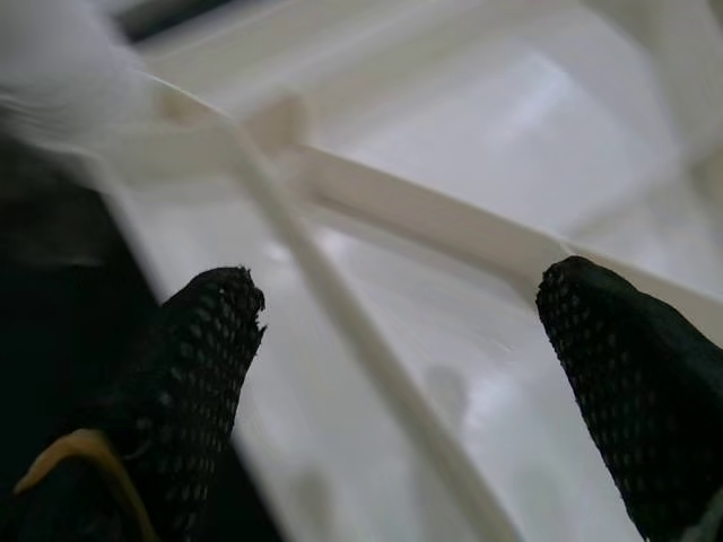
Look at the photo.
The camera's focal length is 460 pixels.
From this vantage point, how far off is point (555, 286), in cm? 9.3 centimetres, roughly.
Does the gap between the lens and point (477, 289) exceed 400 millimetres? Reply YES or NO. NO.
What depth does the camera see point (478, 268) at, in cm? Its depth is about 19.8 centimetres.
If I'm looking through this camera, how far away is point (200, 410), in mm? It's roughly 67 millimetres from the lens.
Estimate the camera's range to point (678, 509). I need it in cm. It's roughly 6.0 centimetres from the lens.
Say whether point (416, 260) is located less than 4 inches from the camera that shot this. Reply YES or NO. NO.
